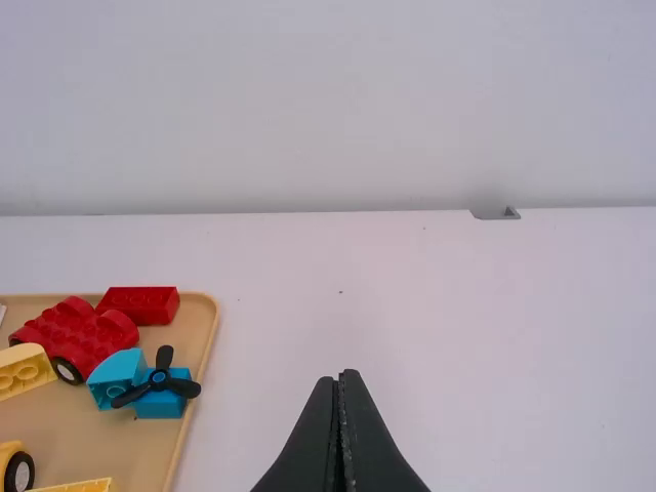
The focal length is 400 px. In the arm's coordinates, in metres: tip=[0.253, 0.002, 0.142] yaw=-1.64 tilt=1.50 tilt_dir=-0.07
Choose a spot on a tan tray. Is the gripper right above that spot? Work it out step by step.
Tan tray: pixel (76, 443)
Going straight down, the gripper lands: below the picture
Gap right in the picture ~ -0.182 m
Gap up in the picture ~ 0.107 m
Picture right, in the arm's axes = (cos(yaw), sin(yaw)) = (cos(-1.64), sin(-1.64)) = (-0.069, -0.998)
Picture up, in the arm's axes = (-sin(yaw), cos(yaw)) = (0.998, -0.069)
Move = gap right * picture right + gap up * picture up = -0.182 * (-0.069, -0.998) + 0.107 * (0.998, -0.069) = (0.119, 0.174) m
Goal = tip + move = (0.253, 0.002) + (0.119, 0.174) = (0.372, 0.176) m
Length of the move = sqrt(0.119**2 + 0.174**2) = 0.211 m
Lined up (within 0.02 m)? 0.211 >= 0.02, so no
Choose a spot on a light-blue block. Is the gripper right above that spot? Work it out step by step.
Light-blue block: pixel (124, 369)
Going straight down, the gripper lands: below the picture
Gap right in the picture ~ -0.156 m
Gap up in the picture ~ 0.143 m
Picture right, in the arm's axes = (cos(yaw), sin(yaw)) = (cos(-1.64), sin(-1.64)) = (-0.069, -0.998)
Picture up, in the arm's axes = (-sin(yaw), cos(yaw)) = (0.998, -0.069)
Move = gap right * picture right + gap up * picture up = -0.156 * (-0.069, -0.998) + 0.143 * (0.998, -0.069) = (0.153, 0.146) m
Goal = tip + move = (0.253, 0.002) + (0.153, 0.146) = (0.406, 0.148) m
Length of the move = sqrt(0.153**2 + 0.146**2) = 0.211 m
Lined up (within 0.02 m)? 0.211 >= 0.02, so no
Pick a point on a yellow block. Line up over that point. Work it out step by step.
Yellow block: pixel (26, 369)
Going straight down, the gripper lands: below the picture
Gap right in the picture ~ -0.241 m
Gap up in the picture ~ 0.155 m
Picture right, in the arm's axes = (cos(yaw), sin(yaw)) = (cos(-1.64), sin(-1.64)) = (-0.069, -0.998)
Picture up, in the arm's axes = (-sin(yaw), cos(yaw)) = (0.998, -0.069)
Move = gap right * picture right + gap up * picture up = -0.241 * (-0.069, -0.998) + 0.155 * (0.998, -0.069) = (0.171, 0.230) m
Goal = tip + move = (0.253, 0.002) + (0.171, 0.230) = (0.424, 0.232) m
Length of the move = sqrt(0.171**2 + 0.230**2) = 0.287 m
Already lined up (within 0.02 m)? 0.287 >= 0.02, so no
